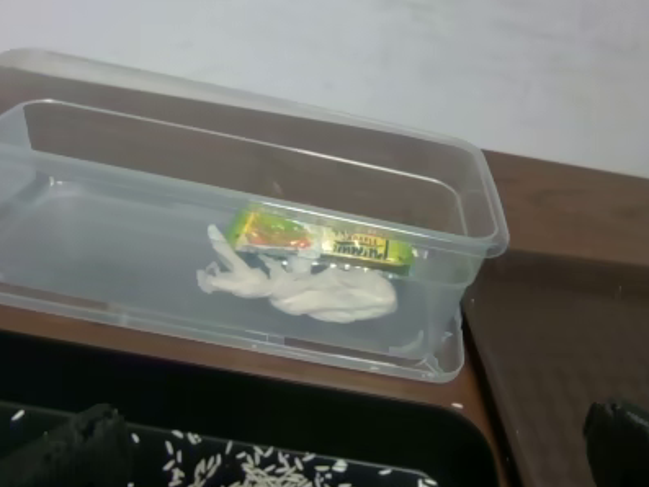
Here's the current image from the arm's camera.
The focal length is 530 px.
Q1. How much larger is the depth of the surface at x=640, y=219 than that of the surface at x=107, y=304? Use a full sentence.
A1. With the surface at x=107, y=304 set to zero depth, the surface at x=640, y=219 sits at 223 mm.

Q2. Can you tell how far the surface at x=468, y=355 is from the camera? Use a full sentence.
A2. Measured from the camera, the surface at x=468, y=355 is 336 mm away.

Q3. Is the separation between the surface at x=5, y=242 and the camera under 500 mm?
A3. Yes

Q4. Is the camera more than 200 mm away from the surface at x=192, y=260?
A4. Yes

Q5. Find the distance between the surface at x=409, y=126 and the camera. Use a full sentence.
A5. The photo places the surface at x=409, y=126 at a depth of 598 mm.

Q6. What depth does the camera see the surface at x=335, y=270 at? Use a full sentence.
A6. In camera coordinates, the surface at x=335, y=270 has a depth of 285 mm.

